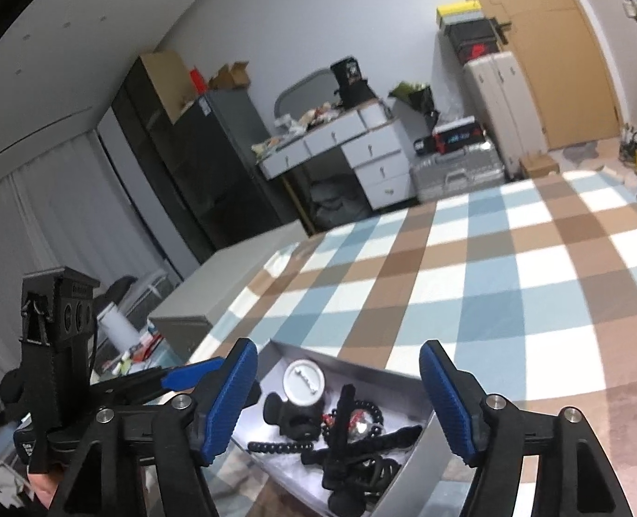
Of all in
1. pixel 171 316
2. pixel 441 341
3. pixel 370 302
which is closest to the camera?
pixel 441 341

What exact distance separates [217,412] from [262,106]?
251.8cm

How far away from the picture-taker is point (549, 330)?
0.574 feet

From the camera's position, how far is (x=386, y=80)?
1695 mm

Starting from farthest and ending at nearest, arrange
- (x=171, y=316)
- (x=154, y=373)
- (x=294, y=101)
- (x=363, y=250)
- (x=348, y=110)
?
1. (x=294, y=101)
2. (x=348, y=110)
3. (x=171, y=316)
4. (x=363, y=250)
5. (x=154, y=373)

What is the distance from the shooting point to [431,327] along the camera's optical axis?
26.1 centimetres

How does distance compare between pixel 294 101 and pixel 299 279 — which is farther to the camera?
pixel 294 101

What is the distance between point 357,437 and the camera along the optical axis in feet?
0.582

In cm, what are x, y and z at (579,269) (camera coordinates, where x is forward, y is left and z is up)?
(19.7, -25.9, -0.9)

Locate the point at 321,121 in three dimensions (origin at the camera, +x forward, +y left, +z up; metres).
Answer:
(1.692, -0.005, 0.881)

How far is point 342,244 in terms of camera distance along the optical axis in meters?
0.571

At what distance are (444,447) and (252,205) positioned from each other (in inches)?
84.15

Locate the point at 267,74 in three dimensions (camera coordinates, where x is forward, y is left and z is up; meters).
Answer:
(1.980, 0.442, 1.506)

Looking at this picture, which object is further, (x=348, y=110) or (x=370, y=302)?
(x=348, y=110)

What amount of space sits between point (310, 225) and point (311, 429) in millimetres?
2039

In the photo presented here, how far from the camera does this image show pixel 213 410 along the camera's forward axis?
7.0 centimetres

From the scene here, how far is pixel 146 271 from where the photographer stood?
3112mm

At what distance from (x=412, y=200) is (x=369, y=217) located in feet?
1.057

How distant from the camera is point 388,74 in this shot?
1.664m

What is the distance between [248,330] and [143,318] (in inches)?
55.83

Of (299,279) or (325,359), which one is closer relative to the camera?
(325,359)

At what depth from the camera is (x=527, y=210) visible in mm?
332

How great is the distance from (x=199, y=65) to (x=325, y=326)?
2874 millimetres
